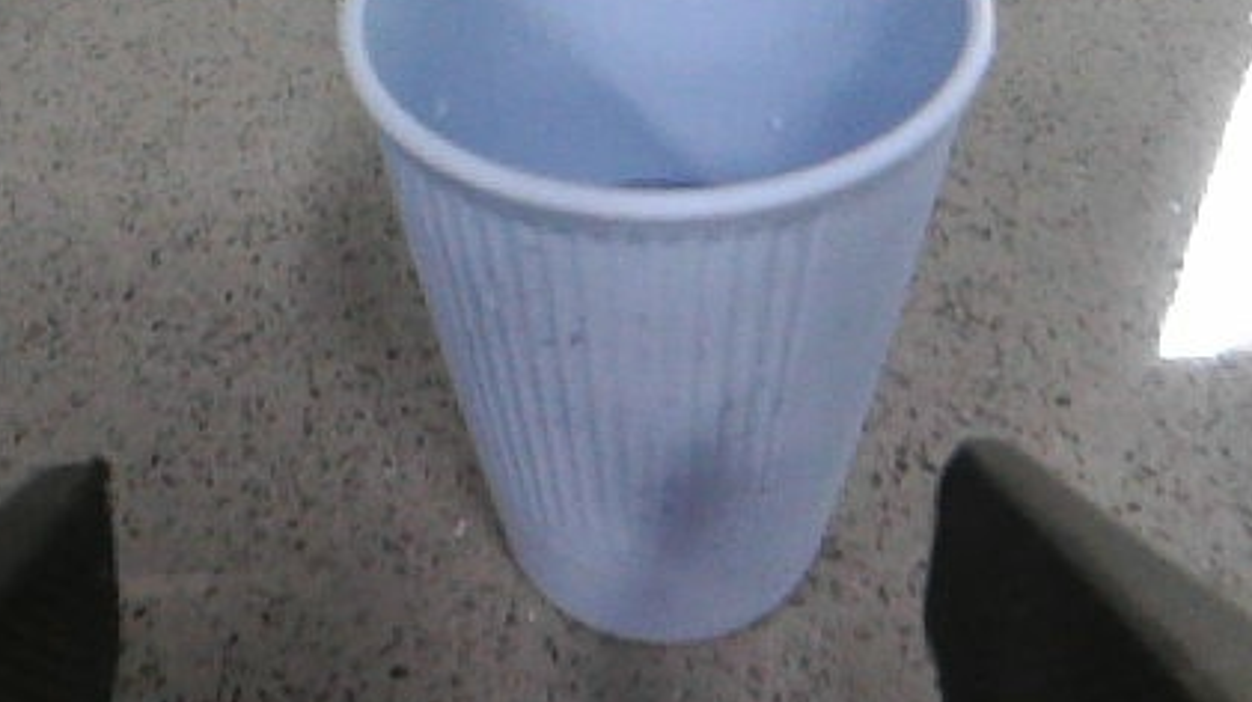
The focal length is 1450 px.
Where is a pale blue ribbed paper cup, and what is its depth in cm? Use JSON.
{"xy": [664, 72], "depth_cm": 23.6}
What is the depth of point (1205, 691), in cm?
7.8
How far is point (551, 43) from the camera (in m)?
0.234
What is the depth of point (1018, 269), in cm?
28.8
